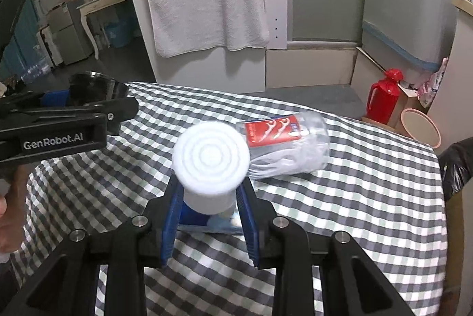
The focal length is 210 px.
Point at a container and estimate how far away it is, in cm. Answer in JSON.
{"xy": [97, 89], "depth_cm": 15.9}
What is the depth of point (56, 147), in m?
0.089
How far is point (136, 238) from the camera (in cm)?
6.7
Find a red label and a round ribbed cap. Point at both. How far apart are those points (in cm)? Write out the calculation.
Red label: pixel (273, 130), depth ~ 18.6 cm
Round ribbed cap: pixel (210, 157), depth ~ 11.2 cm
Difference in the image plane ~ 5.8 cm
Depth difference = 18.6 - 11.2 = 7.4 cm
Straight-line distance = sqrt(difference in the image plane**2 + depth difference**2) = sqrt(5.8**2 + 7.4**2) = 9.4 cm
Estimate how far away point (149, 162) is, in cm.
25.3
